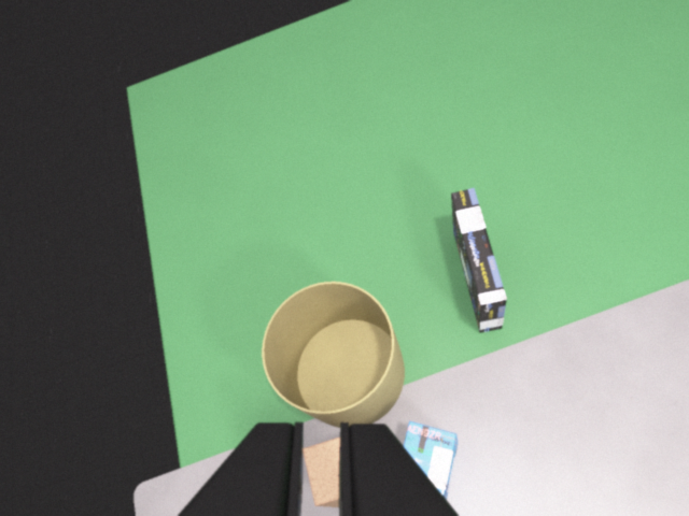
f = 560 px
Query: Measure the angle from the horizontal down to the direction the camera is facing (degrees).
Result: Approx. 63 degrees.
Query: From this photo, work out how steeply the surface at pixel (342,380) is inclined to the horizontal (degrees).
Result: Approx. 0 degrees.
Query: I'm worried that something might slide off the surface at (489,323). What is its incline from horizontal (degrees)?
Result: Approx. 90 degrees.
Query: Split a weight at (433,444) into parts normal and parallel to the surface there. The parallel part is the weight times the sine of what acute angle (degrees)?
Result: Approx. 0 degrees.
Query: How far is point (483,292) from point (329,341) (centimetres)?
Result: Approx. 15.1 centimeters.
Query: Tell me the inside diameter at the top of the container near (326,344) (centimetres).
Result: Approx. 9.7 centimeters.
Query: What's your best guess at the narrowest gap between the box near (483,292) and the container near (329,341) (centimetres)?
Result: Approx. 6.8 centimeters.
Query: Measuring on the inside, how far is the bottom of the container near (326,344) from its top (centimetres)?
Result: Approx. 8.5 centimeters.
